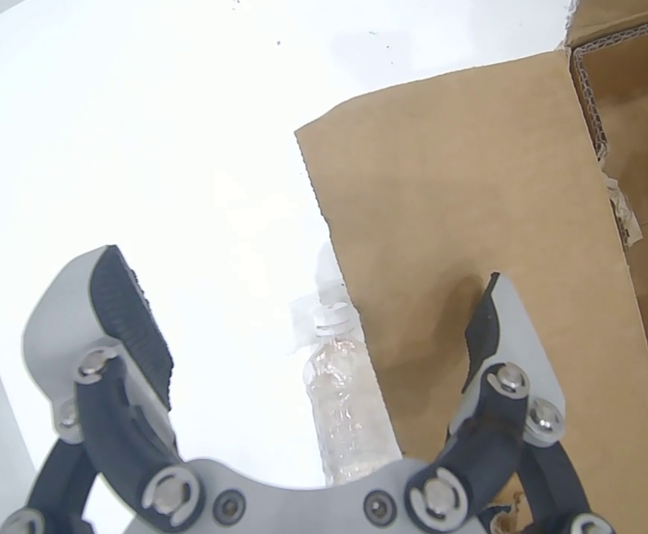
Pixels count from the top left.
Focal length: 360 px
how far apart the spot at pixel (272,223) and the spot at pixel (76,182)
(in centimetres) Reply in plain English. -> Around 20.2 centimetres, point to point.
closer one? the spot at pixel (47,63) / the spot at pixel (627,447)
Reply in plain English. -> The spot at pixel (627,447) is nearer the lens.
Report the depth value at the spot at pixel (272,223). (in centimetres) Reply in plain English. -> About 32.0 centimetres.
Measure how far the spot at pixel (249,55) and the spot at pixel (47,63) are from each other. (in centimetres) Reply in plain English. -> About 20.8 centimetres, straight-line.
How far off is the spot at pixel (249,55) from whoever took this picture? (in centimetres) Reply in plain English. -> It's about 30.5 centimetres away.
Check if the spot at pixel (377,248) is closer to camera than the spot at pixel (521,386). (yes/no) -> No
